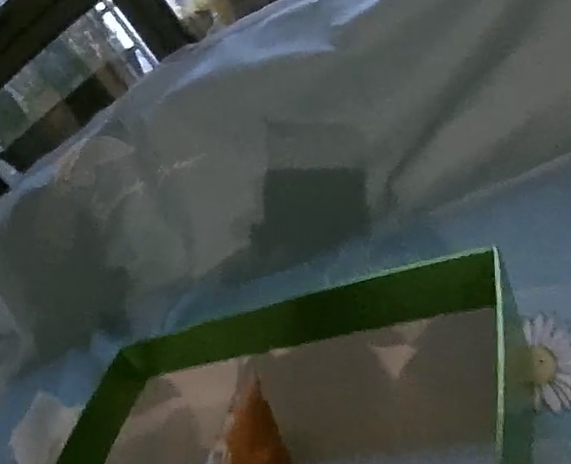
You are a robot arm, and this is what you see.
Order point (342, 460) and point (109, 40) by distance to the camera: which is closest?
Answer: Point (342, 460)
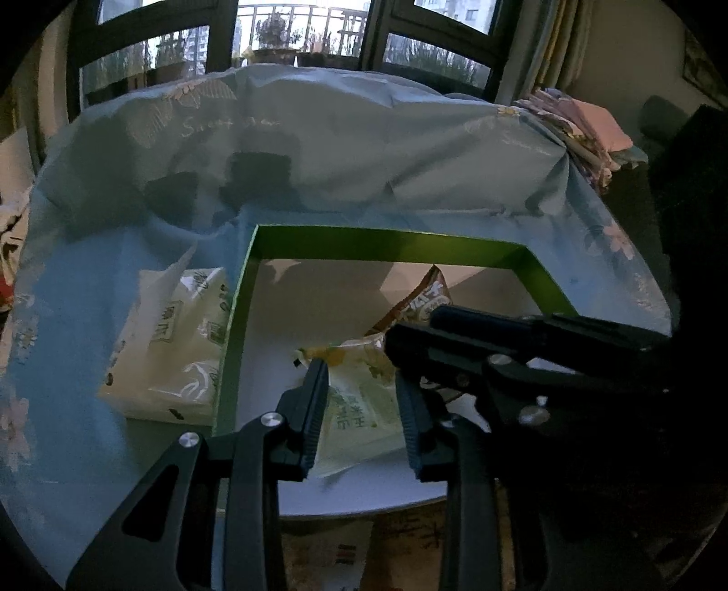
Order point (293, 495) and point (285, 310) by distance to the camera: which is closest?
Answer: Point (293, 495)
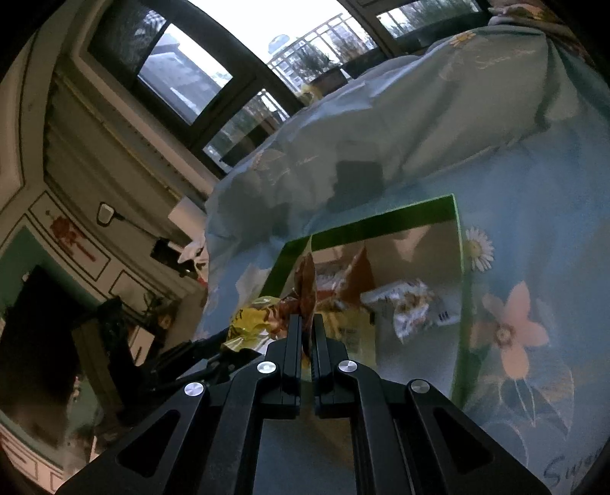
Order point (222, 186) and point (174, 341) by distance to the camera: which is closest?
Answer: Point (222, 186)
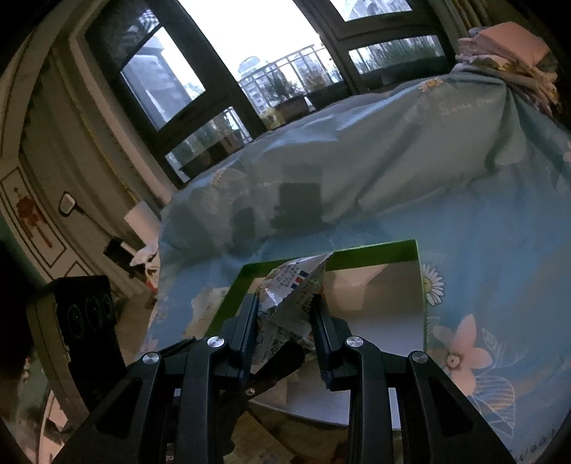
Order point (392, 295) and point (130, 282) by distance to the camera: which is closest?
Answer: Point (392, 295)
